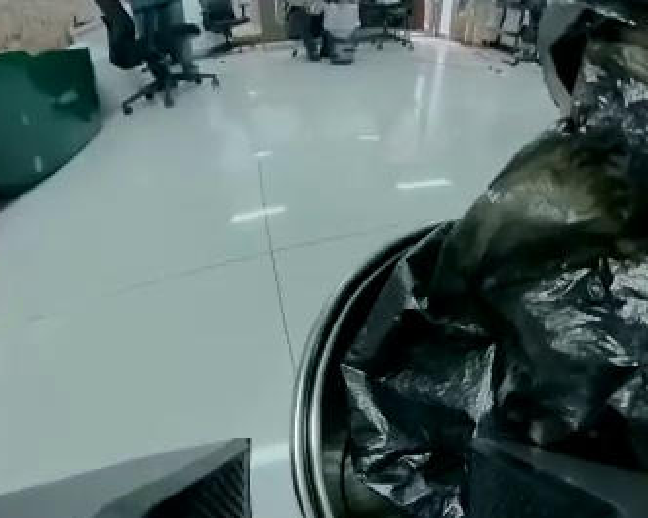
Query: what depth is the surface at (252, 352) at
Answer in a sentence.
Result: The distance from the camera to the surface at (252, 352) is 0.45 metres.
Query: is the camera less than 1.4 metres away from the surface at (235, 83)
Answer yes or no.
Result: No.
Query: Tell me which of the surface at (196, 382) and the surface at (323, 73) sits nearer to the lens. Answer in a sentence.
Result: Measured from the camera, the closer of the surface at (196, 382) and the surface at (323, 73) is the surface at (196, 382).
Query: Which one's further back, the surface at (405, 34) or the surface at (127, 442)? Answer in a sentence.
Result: Out of the surface at (405, 34) and the surface at (127, 442), the one further from the camera is the surface at (405, 34).
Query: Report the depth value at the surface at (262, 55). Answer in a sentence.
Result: The z-distance from the camera to the surface at (262, 55) is 2.89 metres.
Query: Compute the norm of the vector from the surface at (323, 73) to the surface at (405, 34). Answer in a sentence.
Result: Between the surface at (323, 73) and the surface at (405, 34), the distance is 2.22 metres.
